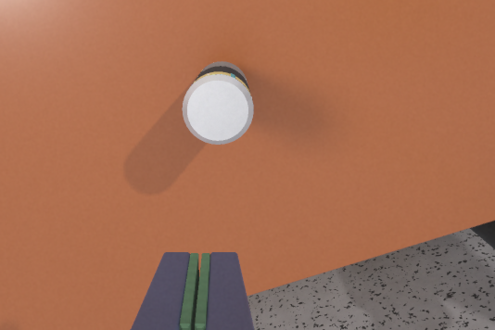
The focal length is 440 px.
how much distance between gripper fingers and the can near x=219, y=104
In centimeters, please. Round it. 23 cm.
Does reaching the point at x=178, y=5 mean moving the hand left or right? Left.
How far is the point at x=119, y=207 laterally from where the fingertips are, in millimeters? Left by 110 mm.
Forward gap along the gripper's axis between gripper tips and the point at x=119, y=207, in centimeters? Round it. 37 cm.
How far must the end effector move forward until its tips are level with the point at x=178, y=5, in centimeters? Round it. 36 cm.
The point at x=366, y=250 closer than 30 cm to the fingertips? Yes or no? No.
